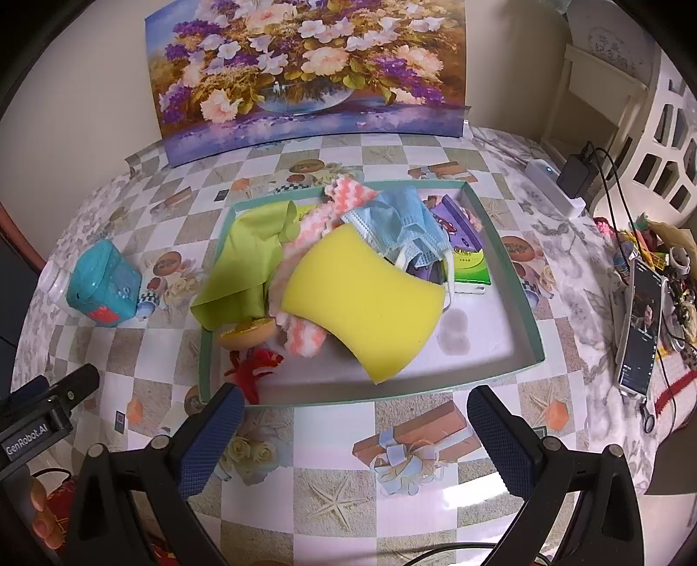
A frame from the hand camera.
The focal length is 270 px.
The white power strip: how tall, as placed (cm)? 2.8
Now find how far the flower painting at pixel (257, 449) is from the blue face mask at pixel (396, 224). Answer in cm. 21.5
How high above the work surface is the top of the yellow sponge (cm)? 8.4
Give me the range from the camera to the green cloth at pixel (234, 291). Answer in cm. 21.9
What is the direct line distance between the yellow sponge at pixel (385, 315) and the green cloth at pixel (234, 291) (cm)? 13.8
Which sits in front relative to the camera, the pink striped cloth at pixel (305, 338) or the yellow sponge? yellow sponge
